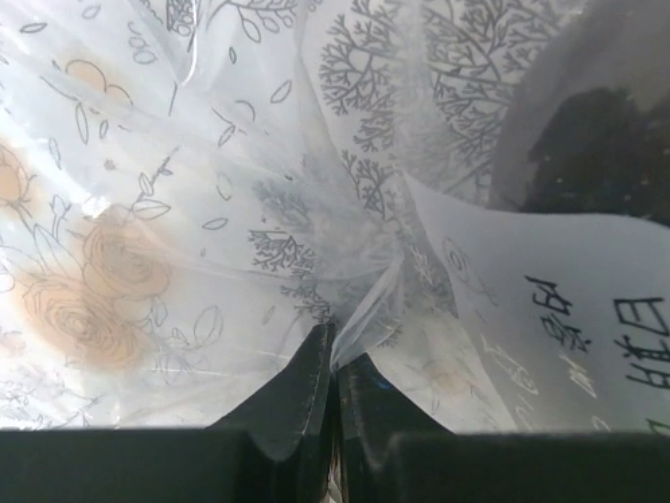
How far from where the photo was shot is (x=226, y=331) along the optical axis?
0.160m

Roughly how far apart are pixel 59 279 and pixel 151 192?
0.054 meters

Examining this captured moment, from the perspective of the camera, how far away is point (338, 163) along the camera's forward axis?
0.383ft

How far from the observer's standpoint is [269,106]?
0.369 ft

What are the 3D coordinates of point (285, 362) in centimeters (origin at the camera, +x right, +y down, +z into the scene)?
(-1.5, 3.4, 16.3)

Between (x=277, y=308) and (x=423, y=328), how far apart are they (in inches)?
1.61

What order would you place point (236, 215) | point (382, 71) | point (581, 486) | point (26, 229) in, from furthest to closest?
point (26, 229), point (236, 215), point (382, 71), point (581, 486)

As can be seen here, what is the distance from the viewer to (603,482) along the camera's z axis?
3.1 cm

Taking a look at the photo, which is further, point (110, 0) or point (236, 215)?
point (236, 215)

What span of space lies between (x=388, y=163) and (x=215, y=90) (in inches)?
1.56

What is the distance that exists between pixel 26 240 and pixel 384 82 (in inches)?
4.62

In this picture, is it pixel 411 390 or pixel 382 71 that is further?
pixel 411 390

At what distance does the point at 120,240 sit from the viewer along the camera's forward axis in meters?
0.147

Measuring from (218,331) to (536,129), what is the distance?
10.6 cm

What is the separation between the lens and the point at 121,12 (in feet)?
0.353

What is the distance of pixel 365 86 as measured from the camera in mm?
105

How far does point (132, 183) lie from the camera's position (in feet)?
0.439

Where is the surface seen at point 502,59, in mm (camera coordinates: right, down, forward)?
(30, -35, 96)

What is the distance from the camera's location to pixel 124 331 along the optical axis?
0.172m

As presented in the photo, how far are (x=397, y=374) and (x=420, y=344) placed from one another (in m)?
0.014

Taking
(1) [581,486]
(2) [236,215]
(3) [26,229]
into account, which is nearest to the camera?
(1) [581,486]

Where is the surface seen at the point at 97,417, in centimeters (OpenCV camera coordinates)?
(-9.6, 6.7, 21.0)

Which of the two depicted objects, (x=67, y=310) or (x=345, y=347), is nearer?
(x=345, y=347)
